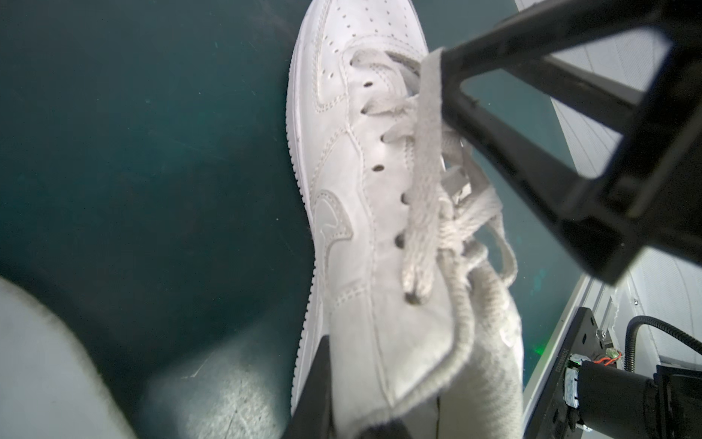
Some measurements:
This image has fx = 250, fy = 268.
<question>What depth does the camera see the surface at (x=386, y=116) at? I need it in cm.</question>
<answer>10.3 cm.</answer>
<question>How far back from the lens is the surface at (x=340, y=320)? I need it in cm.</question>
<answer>7.4 cm.</answer>
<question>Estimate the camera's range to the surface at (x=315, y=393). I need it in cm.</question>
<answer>6.9 cm.</answer>
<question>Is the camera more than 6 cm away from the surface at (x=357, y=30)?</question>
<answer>Yep.</answer>
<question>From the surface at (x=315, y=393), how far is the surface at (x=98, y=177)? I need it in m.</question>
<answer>0.127 m.</answer>
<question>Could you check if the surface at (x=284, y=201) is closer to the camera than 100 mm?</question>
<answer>Nope.</answer>
